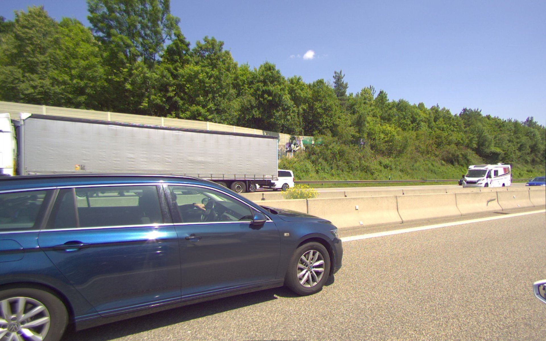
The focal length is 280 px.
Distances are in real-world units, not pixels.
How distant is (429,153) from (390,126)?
492 inches

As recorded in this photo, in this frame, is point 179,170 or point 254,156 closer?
point 179,170

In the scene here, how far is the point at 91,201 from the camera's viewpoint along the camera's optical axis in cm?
331

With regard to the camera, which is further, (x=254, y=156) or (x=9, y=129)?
(x=254, y=156)

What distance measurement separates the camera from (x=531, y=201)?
46.6 ft

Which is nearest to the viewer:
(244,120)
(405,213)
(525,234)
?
(525,234)

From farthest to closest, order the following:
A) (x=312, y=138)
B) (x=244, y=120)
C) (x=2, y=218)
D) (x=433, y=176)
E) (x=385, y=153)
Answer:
1. (x=385, y=153)
2. (x=433, y=176)
3. (x=312, y=138)
4. (x=244, y=120)
5. (x=2, y=218)

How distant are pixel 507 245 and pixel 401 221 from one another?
285cm

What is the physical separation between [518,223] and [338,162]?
3436 cm

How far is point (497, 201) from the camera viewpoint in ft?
41.1

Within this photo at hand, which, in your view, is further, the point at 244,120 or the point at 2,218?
the point at 244,120

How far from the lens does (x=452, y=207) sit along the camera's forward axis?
34.1 ft

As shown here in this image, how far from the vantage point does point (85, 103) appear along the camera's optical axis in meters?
25.9

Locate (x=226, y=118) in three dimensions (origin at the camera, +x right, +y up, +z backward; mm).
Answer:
(-5249, 5660, -30348)

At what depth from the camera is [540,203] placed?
1443cm

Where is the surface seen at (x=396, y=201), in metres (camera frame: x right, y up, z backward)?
(3.84, -0.89, -8.84)

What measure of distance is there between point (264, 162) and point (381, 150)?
41415mm

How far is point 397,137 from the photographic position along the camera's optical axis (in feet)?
167

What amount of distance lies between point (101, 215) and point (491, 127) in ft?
314

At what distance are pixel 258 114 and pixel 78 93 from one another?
18.1 metres

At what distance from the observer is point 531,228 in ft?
26.3

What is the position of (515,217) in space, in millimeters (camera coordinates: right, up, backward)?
(8399, -1526, -9801)

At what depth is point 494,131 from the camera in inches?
2979
